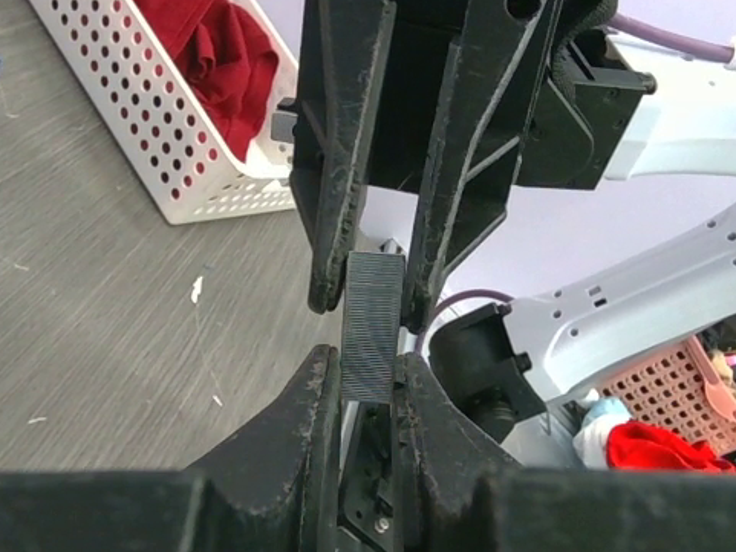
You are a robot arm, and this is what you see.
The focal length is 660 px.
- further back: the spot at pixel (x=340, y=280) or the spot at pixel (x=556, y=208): spot at pixel (x=556, y=208)
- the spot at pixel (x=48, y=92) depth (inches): 18.8
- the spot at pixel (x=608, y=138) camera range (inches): 11.8
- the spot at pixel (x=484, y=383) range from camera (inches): 18.0
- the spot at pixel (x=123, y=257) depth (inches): 17.5
